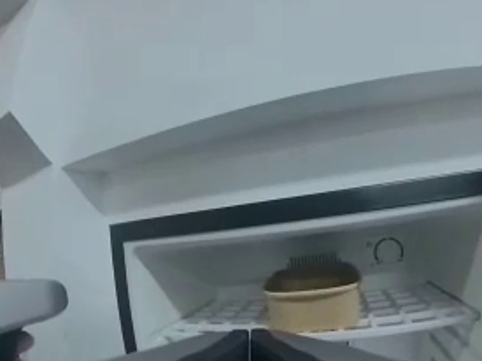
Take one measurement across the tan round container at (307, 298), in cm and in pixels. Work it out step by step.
True size ≈ 9.5 cm
Edge pixels: (267, 303), (358, 294)
Size in pixels = √((358 - 267)² + (303 - 294)²) = 91 px
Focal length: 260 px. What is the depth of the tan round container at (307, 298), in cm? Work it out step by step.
Depth = focal length × true size / size in pixels = 260 × 9.5 / 91 = 27.1 cm
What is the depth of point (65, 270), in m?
0.679
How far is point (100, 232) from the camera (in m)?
0.827
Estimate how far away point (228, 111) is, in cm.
55.5
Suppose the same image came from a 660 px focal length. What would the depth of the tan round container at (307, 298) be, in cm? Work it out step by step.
Depth = focal length × true size / size in pixels = 660 × 9.5 / 91 = 68.9 cm
